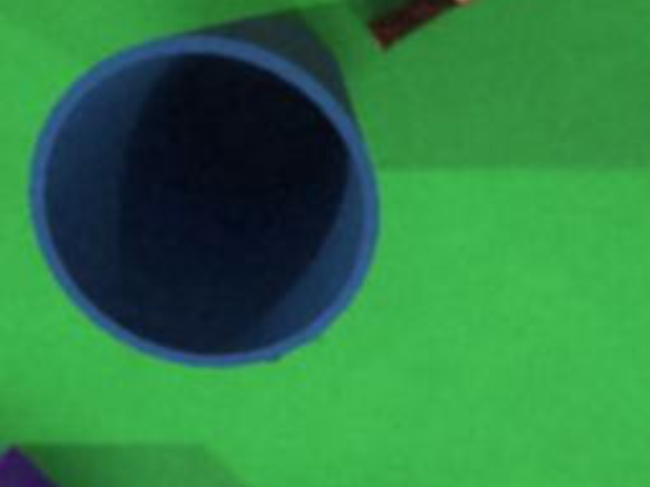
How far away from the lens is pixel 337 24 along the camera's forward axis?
0.941 ft

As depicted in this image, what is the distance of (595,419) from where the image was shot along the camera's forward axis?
1.088 feet

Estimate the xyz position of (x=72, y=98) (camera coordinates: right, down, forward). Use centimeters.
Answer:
(-4.8, -2.8, 18.2)

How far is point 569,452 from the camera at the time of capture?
337 millimetres

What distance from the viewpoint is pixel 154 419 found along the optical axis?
1.118 feet

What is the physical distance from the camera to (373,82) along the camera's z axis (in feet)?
0.96

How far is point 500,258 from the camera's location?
0.31 meters

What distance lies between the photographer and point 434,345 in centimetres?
32.4

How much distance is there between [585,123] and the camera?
0.29 m
